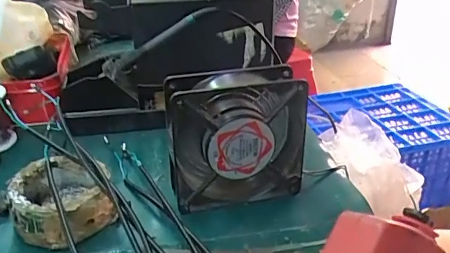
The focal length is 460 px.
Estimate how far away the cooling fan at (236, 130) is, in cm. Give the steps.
Opposite edges: (236, 69), (236, 202)
Physical size ≈ 12.4 cm
Apparent size = 202 - 69 = 133 px
Distance from the camera = focal length × physical size / apparent size = 460 × 12.4 / 133 = 42.9 cm
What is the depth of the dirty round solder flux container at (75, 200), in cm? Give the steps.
Opposite edges: (14, 226), (93, 179)
Physical size ≈ 8.2 cm
Apparent size = √((93 - 14)² + (226 - 179)²) = 92 px
Distance from the camera = focal length × physical size / apparent size = 460 × 8.2 / 92 = 41.0 cm
